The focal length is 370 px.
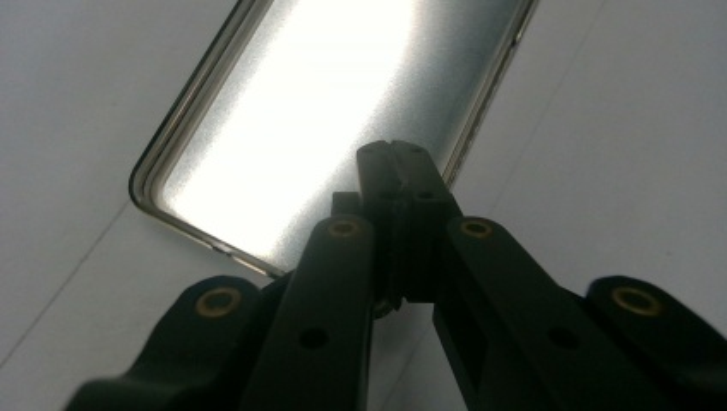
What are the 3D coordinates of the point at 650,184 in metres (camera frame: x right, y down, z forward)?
(0.094, -0.007, 0.121)

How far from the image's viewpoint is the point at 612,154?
0.12 m

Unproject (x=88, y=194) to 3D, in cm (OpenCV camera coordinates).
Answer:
(-7.9, -0.3, 10.6)

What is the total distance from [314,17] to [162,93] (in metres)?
0.05

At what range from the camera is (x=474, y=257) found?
6.6 centimetres

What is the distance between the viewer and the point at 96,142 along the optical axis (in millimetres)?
109

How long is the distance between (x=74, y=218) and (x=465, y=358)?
110mm

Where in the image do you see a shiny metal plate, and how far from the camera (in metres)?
(326, 110), 0.116 metres

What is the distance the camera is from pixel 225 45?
0.12 m

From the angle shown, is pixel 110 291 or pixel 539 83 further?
pixel 539 83

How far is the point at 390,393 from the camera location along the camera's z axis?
0.10 m

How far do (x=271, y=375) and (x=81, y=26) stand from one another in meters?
0.13

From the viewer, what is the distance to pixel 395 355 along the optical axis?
0.347 ft

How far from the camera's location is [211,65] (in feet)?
0.38

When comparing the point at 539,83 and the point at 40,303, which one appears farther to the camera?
the point at 539,83

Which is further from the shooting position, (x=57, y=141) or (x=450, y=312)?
(x=57, y=141)

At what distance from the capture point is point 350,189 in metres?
0.11

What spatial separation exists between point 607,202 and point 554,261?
2.7 cm
